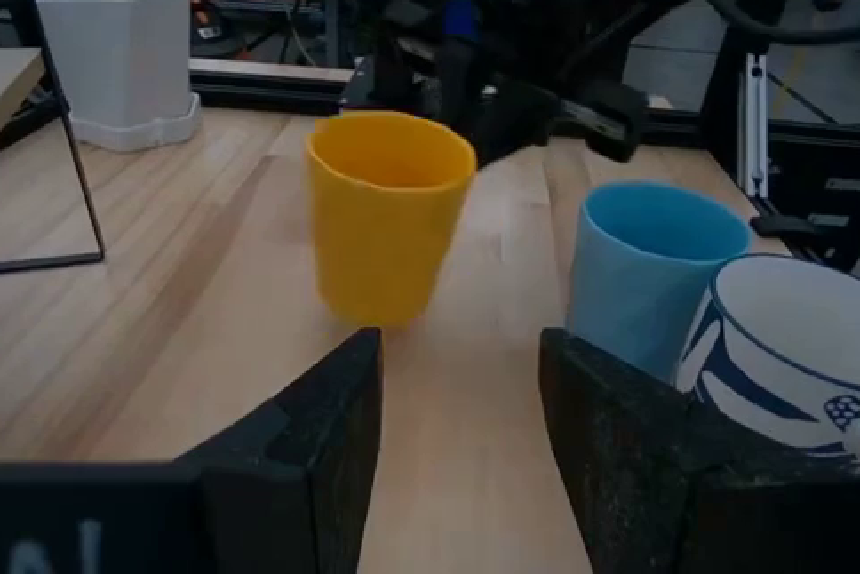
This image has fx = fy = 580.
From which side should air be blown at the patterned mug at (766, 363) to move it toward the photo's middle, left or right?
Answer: Right.
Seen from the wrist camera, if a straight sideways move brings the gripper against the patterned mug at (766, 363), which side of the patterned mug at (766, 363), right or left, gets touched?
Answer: Left.
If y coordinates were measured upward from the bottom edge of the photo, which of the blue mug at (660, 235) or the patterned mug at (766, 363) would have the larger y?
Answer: The blue mug.
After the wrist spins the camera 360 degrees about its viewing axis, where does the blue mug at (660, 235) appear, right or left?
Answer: Right.
